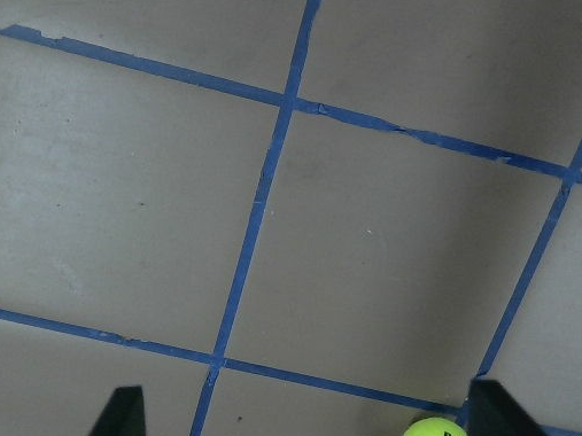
The scene depth at the surface at (191, 420) is 49.7 centimeters.
The camera is separated from the surface at (338, 125) by 41.3 centimeters.
The depth of the surface at (67, 184) is 41.6 centimeters.
